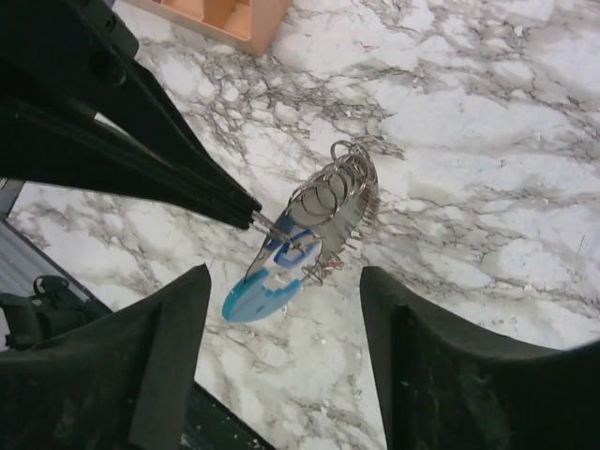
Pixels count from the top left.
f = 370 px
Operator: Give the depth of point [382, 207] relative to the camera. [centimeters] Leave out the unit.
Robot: 43.2
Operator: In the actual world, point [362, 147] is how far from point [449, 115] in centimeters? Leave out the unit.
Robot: 10.4
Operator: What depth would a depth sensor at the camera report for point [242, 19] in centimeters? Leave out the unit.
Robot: 52.0
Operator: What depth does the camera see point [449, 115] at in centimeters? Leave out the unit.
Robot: 41.9
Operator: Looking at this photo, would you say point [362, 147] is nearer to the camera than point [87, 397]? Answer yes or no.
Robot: no
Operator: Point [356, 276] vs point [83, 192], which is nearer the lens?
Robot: point [356, 276]
